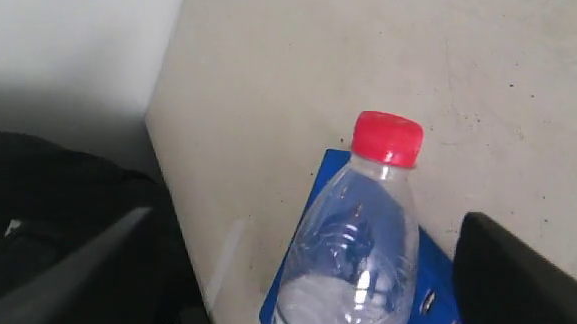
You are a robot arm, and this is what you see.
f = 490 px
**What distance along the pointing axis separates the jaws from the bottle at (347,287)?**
72 millimeters along the approach axis.

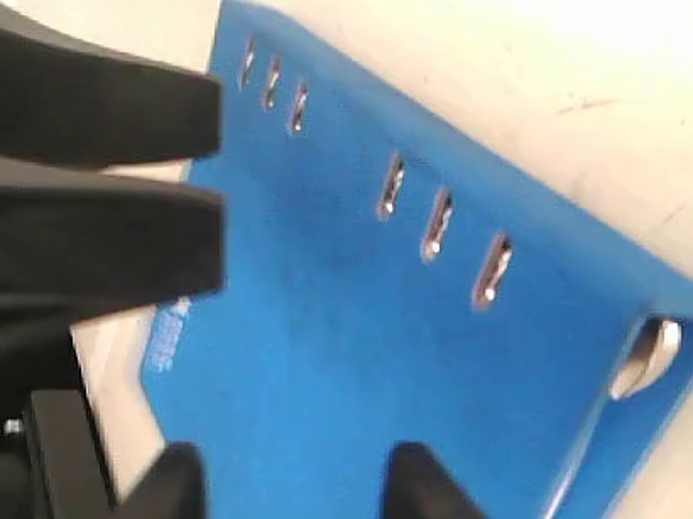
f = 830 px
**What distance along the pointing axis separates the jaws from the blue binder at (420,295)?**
59 millimeters along the approach axis.

